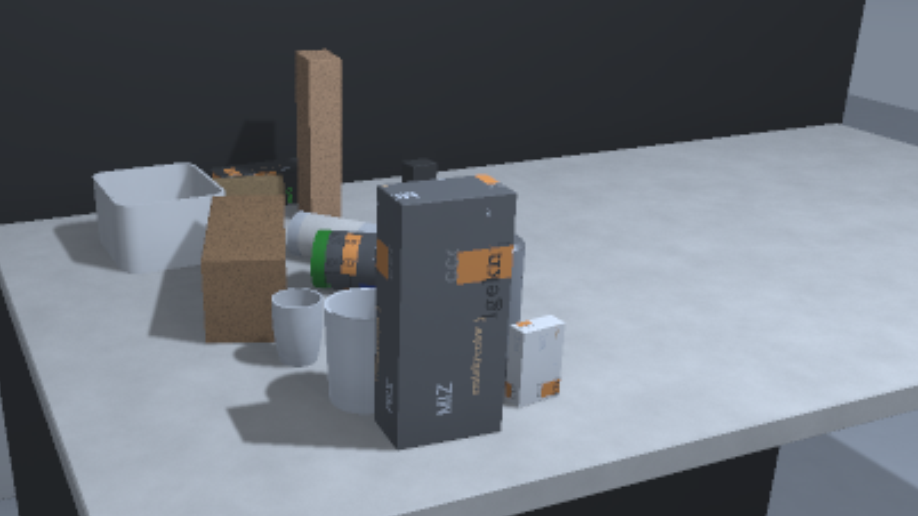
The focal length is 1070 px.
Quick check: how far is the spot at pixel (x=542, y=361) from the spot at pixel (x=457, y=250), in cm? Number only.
16.4
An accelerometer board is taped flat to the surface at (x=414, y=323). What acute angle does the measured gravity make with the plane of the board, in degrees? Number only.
0
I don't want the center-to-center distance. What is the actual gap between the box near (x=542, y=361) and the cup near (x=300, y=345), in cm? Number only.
17.5
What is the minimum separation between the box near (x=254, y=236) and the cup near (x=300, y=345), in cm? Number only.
1.5
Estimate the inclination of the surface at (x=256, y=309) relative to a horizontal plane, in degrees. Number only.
90
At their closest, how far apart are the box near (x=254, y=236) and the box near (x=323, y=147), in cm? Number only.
14.7
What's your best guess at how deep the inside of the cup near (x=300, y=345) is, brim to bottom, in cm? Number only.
5.8
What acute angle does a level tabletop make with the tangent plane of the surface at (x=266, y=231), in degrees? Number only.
0
